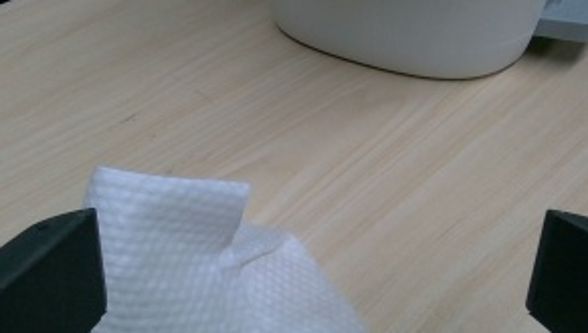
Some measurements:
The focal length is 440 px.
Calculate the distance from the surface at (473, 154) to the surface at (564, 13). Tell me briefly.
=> Straight-line distance, the surface at (473, 154) to the surface at (564, 13): 10.2cm.
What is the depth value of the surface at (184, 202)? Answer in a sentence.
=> The surface at (184, 202) has a depth from the camera of 12.5cm.
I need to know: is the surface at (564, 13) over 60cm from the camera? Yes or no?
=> no
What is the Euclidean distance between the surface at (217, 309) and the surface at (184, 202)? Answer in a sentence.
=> Measured point to point, the surface at (217, 309) and the surface at (184, 202) are 3.7cm apart.
